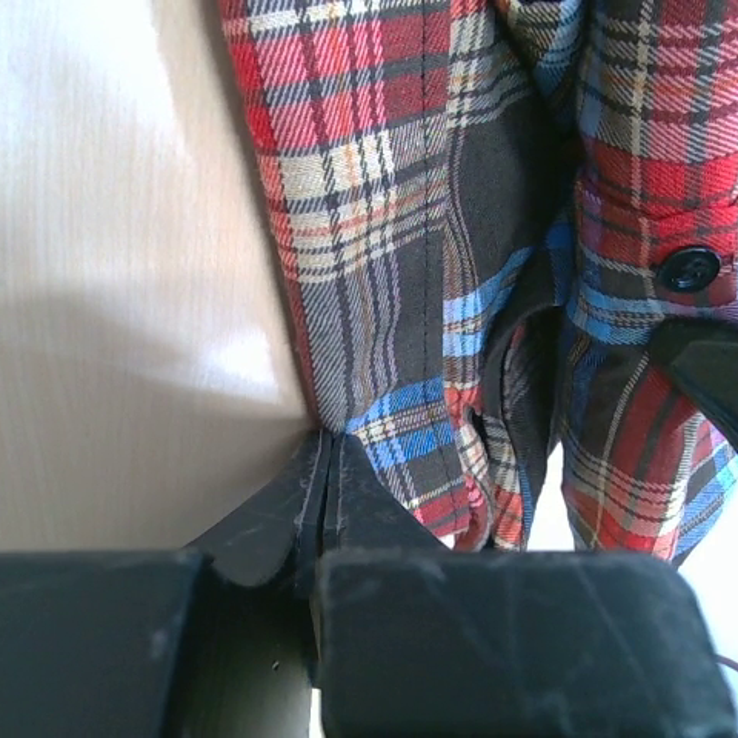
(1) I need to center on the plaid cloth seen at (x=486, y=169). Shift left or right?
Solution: right
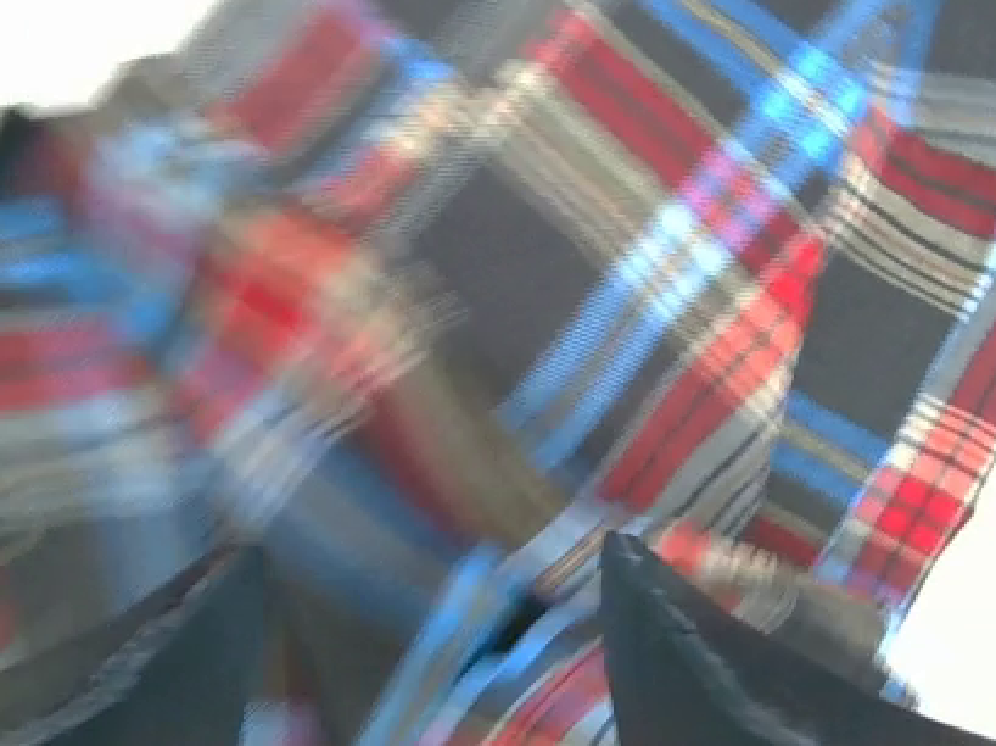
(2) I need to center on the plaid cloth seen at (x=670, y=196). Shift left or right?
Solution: right
